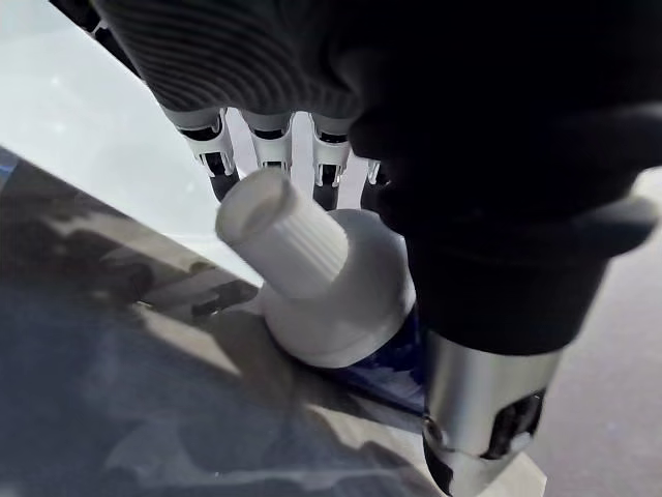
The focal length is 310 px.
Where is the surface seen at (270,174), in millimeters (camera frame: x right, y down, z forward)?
(-18, -22, 80)

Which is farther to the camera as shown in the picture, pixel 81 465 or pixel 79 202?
pixel 79 202

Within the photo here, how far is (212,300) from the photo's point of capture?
8.6cm

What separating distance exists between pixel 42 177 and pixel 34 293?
40mm

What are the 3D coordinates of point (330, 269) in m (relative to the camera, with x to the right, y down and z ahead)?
(-0.003, 0.003, 0.085)

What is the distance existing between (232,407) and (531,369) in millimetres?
64

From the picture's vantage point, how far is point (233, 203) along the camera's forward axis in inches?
3.16

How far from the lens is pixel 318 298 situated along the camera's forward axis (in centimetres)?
8.9

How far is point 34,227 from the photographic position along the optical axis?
0.257 ft

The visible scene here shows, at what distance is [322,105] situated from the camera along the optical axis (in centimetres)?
6.3

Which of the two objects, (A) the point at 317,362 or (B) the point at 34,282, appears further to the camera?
(A) the point at 317,362

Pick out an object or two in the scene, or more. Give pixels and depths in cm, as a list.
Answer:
- white cap [300, 242]: 8.0 cm

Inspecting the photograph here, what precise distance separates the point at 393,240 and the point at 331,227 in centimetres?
1.8

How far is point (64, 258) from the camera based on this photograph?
0.077 meters

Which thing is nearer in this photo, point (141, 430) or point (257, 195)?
point (141, 430)

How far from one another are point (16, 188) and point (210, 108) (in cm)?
5.3

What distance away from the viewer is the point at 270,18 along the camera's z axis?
44 mm

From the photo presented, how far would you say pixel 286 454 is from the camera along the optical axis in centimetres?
6.5
